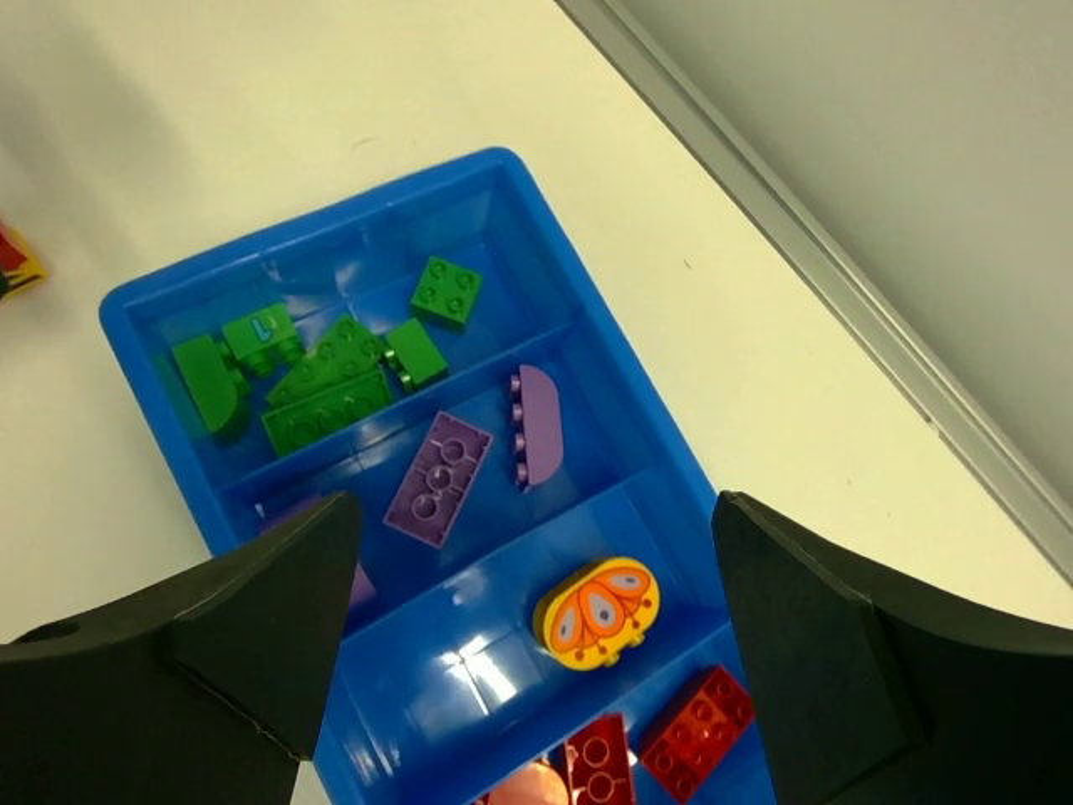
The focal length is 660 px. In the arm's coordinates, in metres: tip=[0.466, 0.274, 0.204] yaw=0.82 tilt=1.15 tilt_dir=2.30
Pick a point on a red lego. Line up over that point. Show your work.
Red lego: pixel (688, 742)
Where the gripper would land: (461, 563)
Offset right in the image ≈ 0.114 m
Offset up in the image ≈ -0.087 m
Image right, in the arm's axes = (cos(yaw), sin(yaw)) = (cos(0.82), sin(0.82)) = (0.682, 0.731)
Image up, in the arm's axes = (-sin(yaw), cos(yaw)) = (-0.731, 0.682)
Move = offset right × image right + offset up × image up = 0.114 × (0.682, 0.731) + (-0.087) × (-0.731, 0.682) = (0.141, 0.024) m
Target = tip + move = (0.466, 0.274) + (0.141, 0.024) = (0.607, 0.298) m
Distance to move = √(0.141² + 0.024²) = 0.143 m
Lined up before moving (within 0.02 m)? 0.143 ≥ 0.02, so no
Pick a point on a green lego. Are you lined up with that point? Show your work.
Green lego: pixel (445, 297)
Where the gripper would land: (461, 563)
Offset right in the image ≈ -0.015 m
Offset up in the image ≈ 0.141 m
Image right, in the arm's axes = (cos(yaw), sin(yaw)) = (cos(0.82), sin(0.82)) = (0.682, 0.731)
Image up, in the arm's axes = (-sin(yaw), cos(yaw)) = (-0.731, 0.682)
Move = offset right × image right + offset up × image up = -0.015 × (0.682, 0.731) + 0.141 × (-0.731, 0.682) = (-0.113, 0.085) m
Target = tip + move = (0.466, 0.274) + (-0.113, 0.085) = (0.353, 0.359) m
Distance to move = √((-0.113)² + 0.085²) = 0.141 m
Lined up (within 0.02 m)? 0.141 ≥ 0.02, so no
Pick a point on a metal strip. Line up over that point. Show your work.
Metal strip: pixel (706, 133)
Where the gripper would land: (461, 563)
Offset right in the image ≈ 0.160 m
Offset up in the image ≈ 0.293 m
Image right, in the arm's axes = (cos(yaw), sin(yaw)) = (cos(0.82), sin(0.82)) = (0.682, 0.731)
Image up, in the arm's axes = (-sin(yaw), cos(yaw)) = (-0.731, 0.682)
Move = offset right × image right + offset up × image up = 0.160 × (0.682, 0.731) + 0.293 × (-0.731, 0.682) = (-0.105, 0.317) m
Target = tip + move = (0.466, 0.274) + (-0.105, 0.317) = (0.361, 0.591) m
Distance to move = √((-0.105)² + 0.317²) = 0.334 m
Lined up before moving (within 0.02 m)? 0.334 ≥ 0.02, so no
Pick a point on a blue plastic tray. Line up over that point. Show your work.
Blue plastic tray: pixel (448, 696)
Where the gripper would land: (461, 563)
Offset right in the image ≈ -0.004 m
Offset up in the image ≈ -0.065 m
Image right, in the arm's axes = (cos(yaw), sin(yaw)) = (cos(0.82), sin(0.82)) = (0.682, 0.731)
Image up, in the arm's axes = (-sin(yaw), cos(yaw)) = (-0.731, 0.682)
Move = offset right × image right + offset up × image up = -0.004 × (0.682, 0.731) + (-0.065) × (-0.731, 0.682) = (0.045, -0.047) m
Target = tip + move = (0.466, 0.274) + (0.045, -0.047) = (0.511, 0.227) m
Distance to move = √(0.045² + (-0.047)²) = 0.065 m
Lined up before moving (within 0.02 m)? 0.065 ≥ 0.02, so no
